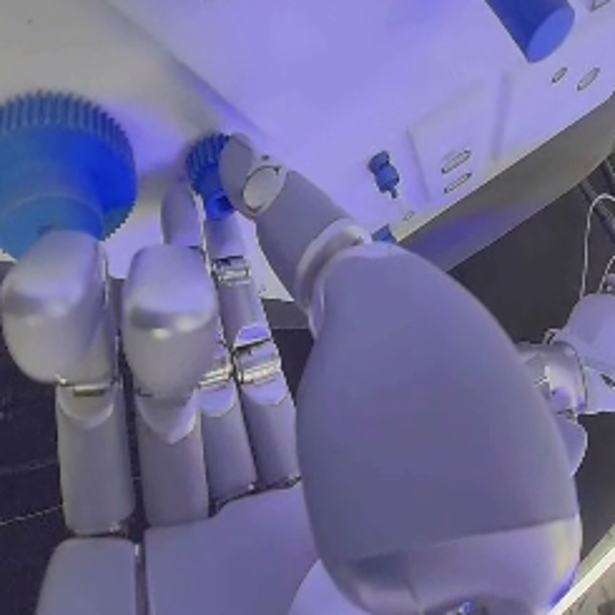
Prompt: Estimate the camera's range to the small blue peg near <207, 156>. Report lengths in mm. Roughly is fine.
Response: 119

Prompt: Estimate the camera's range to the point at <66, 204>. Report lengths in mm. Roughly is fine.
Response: 84

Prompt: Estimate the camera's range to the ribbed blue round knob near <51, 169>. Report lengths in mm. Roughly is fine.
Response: 79

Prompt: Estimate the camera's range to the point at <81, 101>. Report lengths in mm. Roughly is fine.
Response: 81

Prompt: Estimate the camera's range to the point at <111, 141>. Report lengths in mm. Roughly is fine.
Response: 90

